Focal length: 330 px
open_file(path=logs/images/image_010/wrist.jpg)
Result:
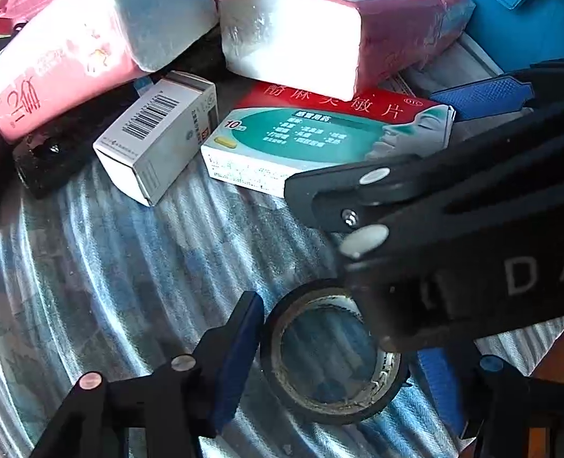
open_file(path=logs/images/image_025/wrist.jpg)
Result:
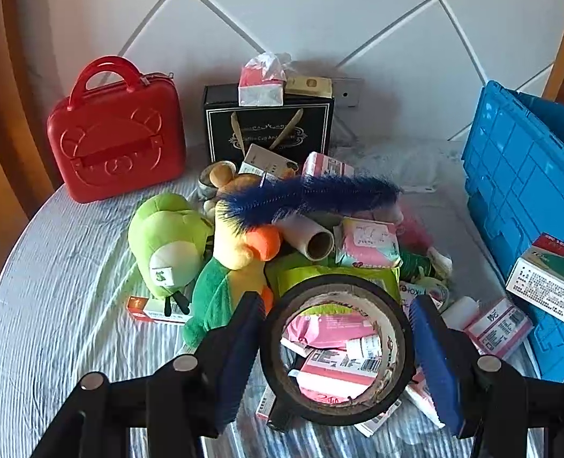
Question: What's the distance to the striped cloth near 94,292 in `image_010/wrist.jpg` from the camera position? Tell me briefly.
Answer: It's roughly 12.7 cm from the lens.

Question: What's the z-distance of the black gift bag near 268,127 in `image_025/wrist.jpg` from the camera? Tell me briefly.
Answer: It's 68.2 cm away.

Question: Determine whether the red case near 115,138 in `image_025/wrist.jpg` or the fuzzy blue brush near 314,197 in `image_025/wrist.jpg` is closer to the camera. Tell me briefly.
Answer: That would be the fuzzy blue brush.

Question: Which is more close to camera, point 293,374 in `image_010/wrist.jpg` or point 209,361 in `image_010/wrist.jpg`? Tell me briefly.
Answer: The closer one is point 209,361 in `image_010/wrist.jpg`.

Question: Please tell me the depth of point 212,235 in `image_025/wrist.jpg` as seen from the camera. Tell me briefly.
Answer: Approximately 47.0 cm.

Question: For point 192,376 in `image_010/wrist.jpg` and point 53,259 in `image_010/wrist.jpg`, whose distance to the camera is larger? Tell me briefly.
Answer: The more distant is point 53,259 in `image_010/wrist.jpg`.

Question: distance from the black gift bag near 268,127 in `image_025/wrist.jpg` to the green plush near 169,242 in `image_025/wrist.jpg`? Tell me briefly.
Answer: Around 36.5 cm, point to point.

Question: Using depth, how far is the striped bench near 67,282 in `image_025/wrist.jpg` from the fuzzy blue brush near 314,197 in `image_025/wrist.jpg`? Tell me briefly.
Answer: approx 50.2 cm

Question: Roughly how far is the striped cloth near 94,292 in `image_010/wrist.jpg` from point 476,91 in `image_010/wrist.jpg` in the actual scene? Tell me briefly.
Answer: I get 20.2 cm.

